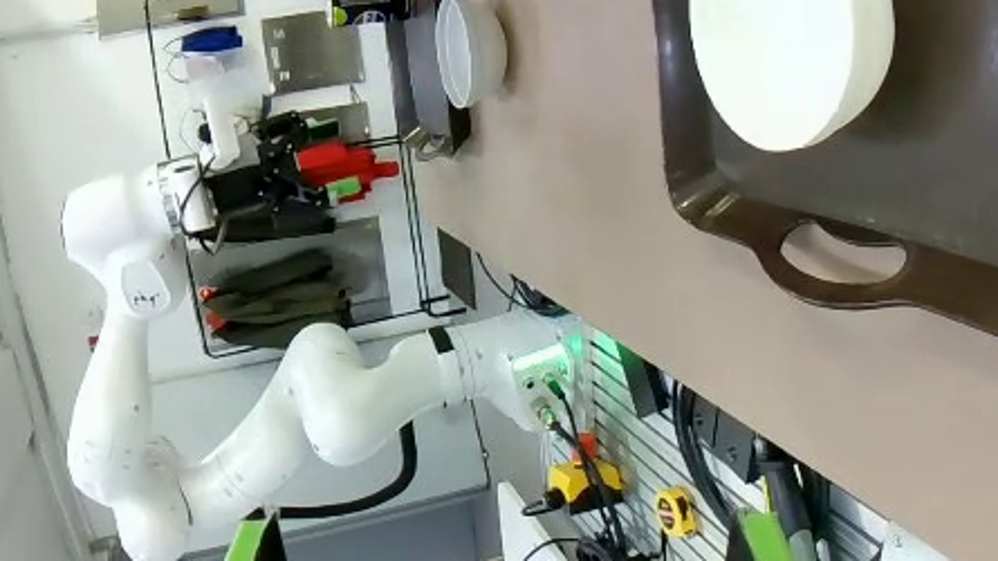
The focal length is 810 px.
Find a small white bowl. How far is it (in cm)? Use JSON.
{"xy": [472, 50], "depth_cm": 74.2}
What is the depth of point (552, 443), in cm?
118.7
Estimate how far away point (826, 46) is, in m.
0.287
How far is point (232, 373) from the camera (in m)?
4.542
